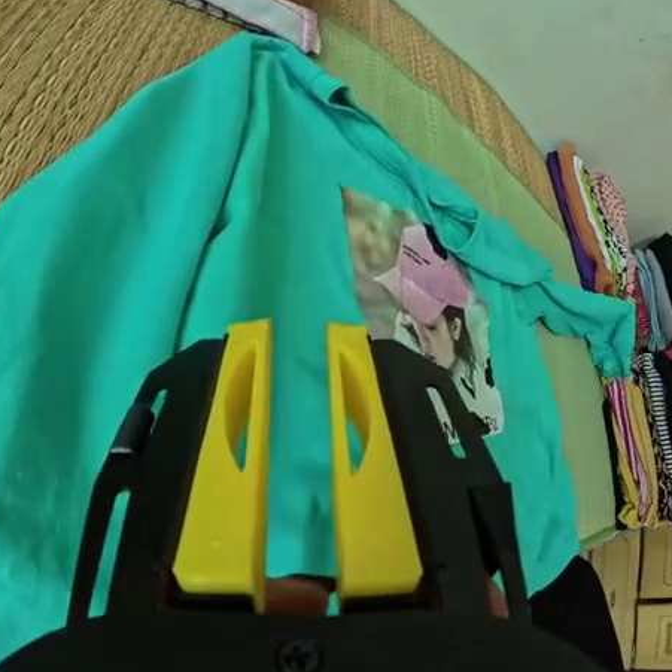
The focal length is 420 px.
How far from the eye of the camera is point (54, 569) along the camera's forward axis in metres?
0.175

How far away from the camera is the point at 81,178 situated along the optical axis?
0.248 meters

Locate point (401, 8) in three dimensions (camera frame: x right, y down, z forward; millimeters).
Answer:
(190, -861, 903)

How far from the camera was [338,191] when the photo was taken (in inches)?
18.78

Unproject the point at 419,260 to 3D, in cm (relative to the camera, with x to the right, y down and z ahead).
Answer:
(11.2, -10.1, 54.9)

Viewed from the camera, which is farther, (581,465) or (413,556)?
(581,465)

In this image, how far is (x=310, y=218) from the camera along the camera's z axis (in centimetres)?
42.8

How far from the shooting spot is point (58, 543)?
0.600 ft

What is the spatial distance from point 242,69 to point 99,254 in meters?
0.274

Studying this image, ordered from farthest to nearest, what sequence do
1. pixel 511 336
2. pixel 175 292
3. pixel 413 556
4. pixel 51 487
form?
pixel 511 336 → pixel 175 292 → pixel 51 487 → pixel 413 556

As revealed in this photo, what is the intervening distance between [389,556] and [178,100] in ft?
1.343

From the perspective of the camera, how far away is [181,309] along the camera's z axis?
27.8cm

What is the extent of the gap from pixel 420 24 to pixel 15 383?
1227 millimetres

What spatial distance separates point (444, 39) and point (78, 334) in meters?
1.238

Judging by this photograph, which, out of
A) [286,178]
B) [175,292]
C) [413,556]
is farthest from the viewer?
[286,178]

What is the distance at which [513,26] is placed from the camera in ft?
3.058

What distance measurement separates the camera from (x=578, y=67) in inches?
40.59

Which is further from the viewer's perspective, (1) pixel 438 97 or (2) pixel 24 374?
(1) pixel 438 97

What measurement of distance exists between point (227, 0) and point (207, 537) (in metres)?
0.604

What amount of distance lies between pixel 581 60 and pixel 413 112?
2.627 feet

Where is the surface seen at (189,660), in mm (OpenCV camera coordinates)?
(-19, 44, 44)

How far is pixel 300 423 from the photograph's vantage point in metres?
0.335

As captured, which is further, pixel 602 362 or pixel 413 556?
pixel 602 362
